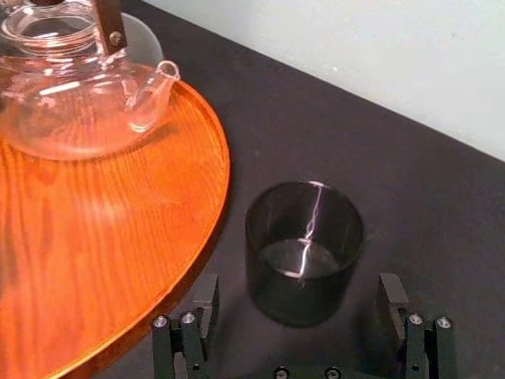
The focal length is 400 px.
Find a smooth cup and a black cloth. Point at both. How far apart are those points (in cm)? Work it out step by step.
Smooth cup: pixel (304, 227), depth ≈ 26.0 cm
Black cloth: pixel (495, 249), depth ≈ 27.8 cm
Offset across the image ≈ 13.8 cm
Depth offset = 27.8 - 26.0 = 1.8 cm
Straight-line distance = sqrt(offset across the image^2 + depth offset^2) = sqrt(13.8^2 + 1.8^2) = 13.9 cm
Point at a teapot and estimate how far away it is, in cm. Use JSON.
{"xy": [74, 78], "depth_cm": 26.9}
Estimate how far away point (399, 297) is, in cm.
16.6
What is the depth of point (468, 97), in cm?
34.6
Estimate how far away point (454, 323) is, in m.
0.237
